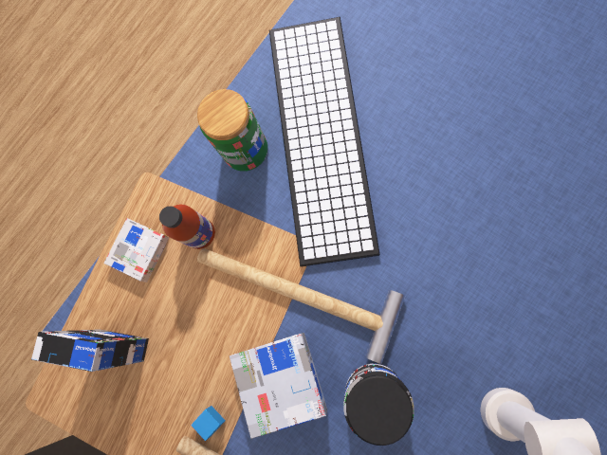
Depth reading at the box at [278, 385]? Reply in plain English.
The box at [278, 385] sits about 70 cm away.
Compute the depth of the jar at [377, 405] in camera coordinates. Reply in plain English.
Approximately 59 cm.
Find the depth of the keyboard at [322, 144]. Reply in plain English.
It's about 80 cm away.
